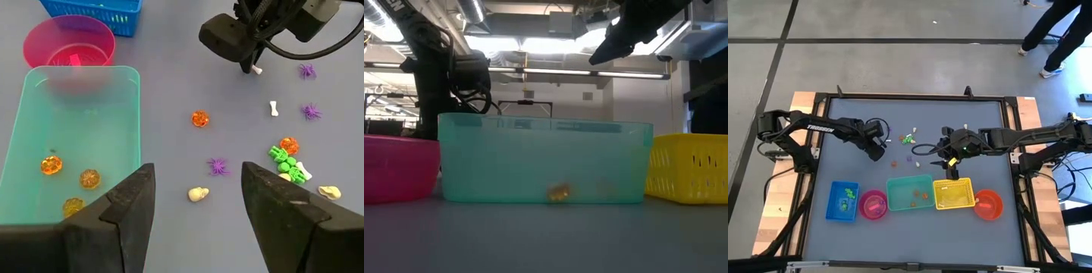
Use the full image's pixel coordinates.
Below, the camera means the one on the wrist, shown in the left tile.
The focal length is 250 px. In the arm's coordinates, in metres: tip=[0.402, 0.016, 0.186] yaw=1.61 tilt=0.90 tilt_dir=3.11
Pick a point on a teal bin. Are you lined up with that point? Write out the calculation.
Teal bin: pixel (22, 136)
Going straight down, the gripper lands at: (168, 240)
Offset right in the picture ≈ -0.158 m
Offset up in the picture ≈ 0.089 m
Picture right, in the arm's axes = (cos(yaw), sin(yaw)) = (cos(1.61), sin(1.61)) = (-0.039, 0.999)
Picture up, in the arm's axes = (-sin(yaw), cos(yaw)) = (-0.999, -0.039)
Move = offset right × picture right + offset up × picture up = -0.158 × (-0.039, 0.999) + 0.089 × (-0.999, -0.039) = (-0.083, -0.161) m
New position = tip + move = (0.402, 0.016) + (-0.083, -0.161) = (0.319, -0.145) m
Length of the move = √((-0.083)² + (-0.161)²) = 0.181 m
Lined up (within 0.02 m)? 0.181 ≥ 0.02, so no
